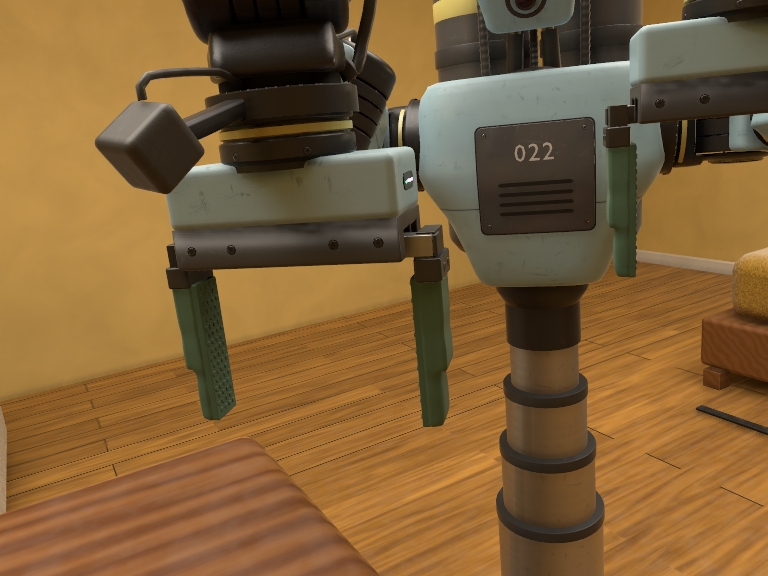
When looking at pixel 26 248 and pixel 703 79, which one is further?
pixel 26 248

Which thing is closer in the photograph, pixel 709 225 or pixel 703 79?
pixel 703 79

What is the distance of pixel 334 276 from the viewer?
14.008ft

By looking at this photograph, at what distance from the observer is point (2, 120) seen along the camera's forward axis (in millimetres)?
3185

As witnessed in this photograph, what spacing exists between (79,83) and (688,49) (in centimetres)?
361.6

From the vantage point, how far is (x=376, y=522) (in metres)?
2.03

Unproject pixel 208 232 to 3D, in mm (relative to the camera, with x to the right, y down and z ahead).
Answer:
(-82, -26, 295)

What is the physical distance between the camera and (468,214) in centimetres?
80.9

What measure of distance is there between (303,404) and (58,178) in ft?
5.88

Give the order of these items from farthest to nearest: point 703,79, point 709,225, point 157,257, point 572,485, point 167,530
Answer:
point 709,225 → point 157,257 → point 572,485 → point 167,530 → point 703,79

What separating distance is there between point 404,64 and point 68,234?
2369mm

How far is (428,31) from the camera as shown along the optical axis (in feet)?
14.19

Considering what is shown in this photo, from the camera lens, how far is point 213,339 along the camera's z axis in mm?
333

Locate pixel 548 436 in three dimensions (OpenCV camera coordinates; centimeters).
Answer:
(23.3, 21.1, 89.8)

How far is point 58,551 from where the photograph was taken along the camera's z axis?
72.5 centimetres

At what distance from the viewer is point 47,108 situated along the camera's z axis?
10.741 ft

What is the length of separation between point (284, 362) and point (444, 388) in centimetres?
333.3

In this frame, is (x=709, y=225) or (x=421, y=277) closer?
(x=421, y=277)

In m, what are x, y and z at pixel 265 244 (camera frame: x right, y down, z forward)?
(-0.054, -0.020, 0.289)

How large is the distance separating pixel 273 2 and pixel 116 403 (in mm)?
3301

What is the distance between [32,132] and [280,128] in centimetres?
355.0

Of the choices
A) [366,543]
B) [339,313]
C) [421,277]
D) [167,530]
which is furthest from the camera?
[339,313]

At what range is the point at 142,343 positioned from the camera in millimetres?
3707
